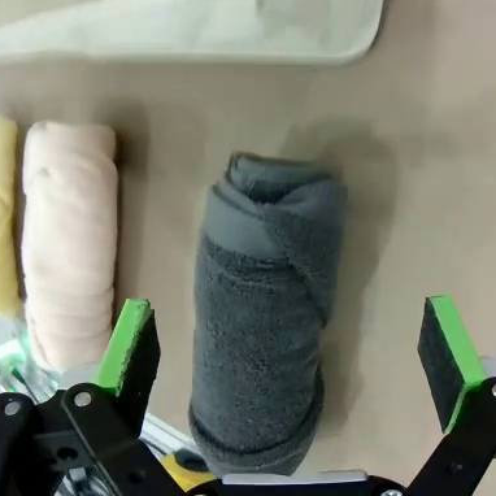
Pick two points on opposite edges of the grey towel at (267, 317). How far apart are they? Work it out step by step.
Physical span ~ 7.0 cm
Opposite edges: (195, 308), (326, 325)
Span in pixels = sqrt((326 - 195)**2 + (325 - 308)**2) = 132 px
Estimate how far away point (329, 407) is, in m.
0.291
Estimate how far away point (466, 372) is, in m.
0.101
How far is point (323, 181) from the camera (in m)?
0.229
